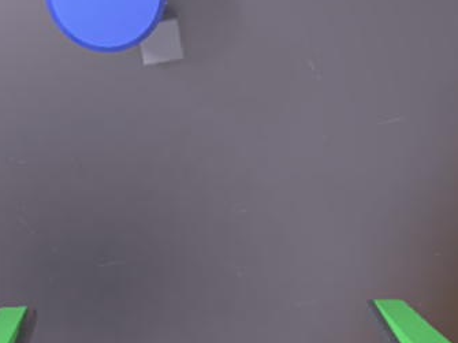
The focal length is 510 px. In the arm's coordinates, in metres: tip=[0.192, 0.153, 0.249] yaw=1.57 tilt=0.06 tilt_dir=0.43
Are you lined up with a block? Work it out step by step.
Block: at (163, 41)
Where the gripper would land: (163, 62)
Gap right in the image ≈ 0.000 m
Gap up in the image ≈ 0.015 m
Image right, in the arm's axes = (cos(yaw), sin(yaw)) = (cos(1.57), sin(1.57)) = (0.001, 1.000)
Image up, in the arm's axes = (-sin(yaw), cos(yaw)) = (-1.000, 0.001)
Move = gap right × image right + gap up × image up = 0.000 × (0.001, 1.000) + 0.015 × (-1.000, 0.001) = (-0.015, 0.000) m
Target = tip + move = (0.192, 0.153) + (-0.015, 0.000) = (0.177, 0.153) m
Length of the move = √((-0.015)² + 0.000²) = 0.015 m
Lined up (within 0.02 m)? 0.015 < 0.02, so yes
